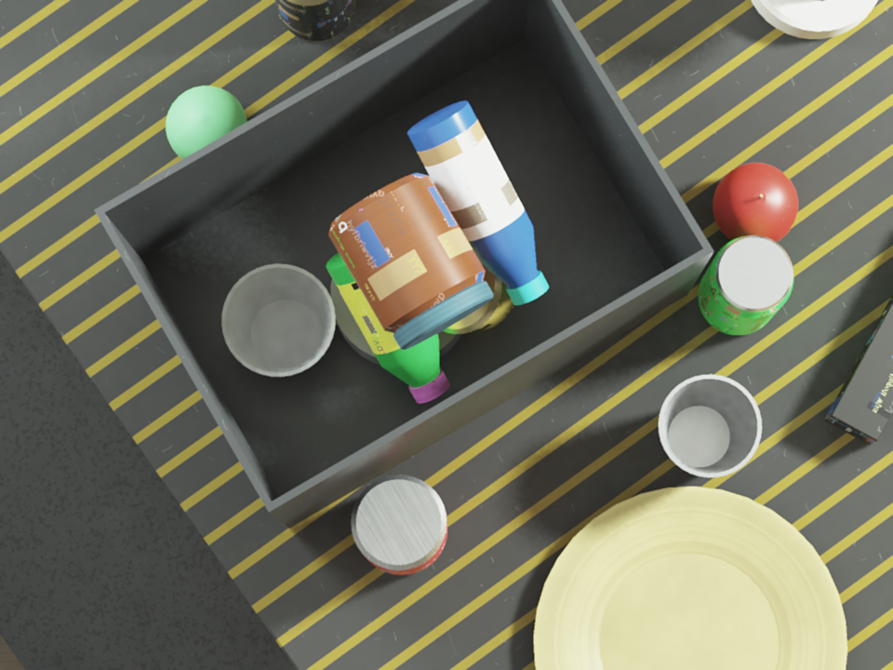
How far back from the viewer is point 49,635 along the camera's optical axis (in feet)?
8.757

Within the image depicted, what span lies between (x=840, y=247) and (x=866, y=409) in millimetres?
145

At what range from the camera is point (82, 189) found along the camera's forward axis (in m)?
2.082

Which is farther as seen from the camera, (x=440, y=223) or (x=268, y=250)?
(x=268, y=250)

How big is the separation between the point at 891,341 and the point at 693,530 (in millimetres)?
221

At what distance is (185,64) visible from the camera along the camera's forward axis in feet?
6.875

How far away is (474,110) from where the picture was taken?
2.086 m

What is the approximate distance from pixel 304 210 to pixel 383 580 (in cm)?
31.2

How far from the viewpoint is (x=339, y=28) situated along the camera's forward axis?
6.822ft

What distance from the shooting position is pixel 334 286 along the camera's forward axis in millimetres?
2018

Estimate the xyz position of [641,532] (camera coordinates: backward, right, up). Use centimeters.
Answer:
(-203.1, 15.8, -16.0)

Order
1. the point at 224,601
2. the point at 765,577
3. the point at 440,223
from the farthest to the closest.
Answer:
the point at 224,601 → the point at 765,577 → the point at 440,223

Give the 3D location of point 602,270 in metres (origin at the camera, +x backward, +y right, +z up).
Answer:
(-2.067, 0.129, 0.053)

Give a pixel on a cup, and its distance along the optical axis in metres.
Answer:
[710,425], 2.049 metres

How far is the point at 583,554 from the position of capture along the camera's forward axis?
2.026 m

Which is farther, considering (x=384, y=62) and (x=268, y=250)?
(x=268, y=250)

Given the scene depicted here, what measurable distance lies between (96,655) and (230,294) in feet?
2.647

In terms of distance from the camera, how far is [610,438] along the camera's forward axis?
6.733 ft
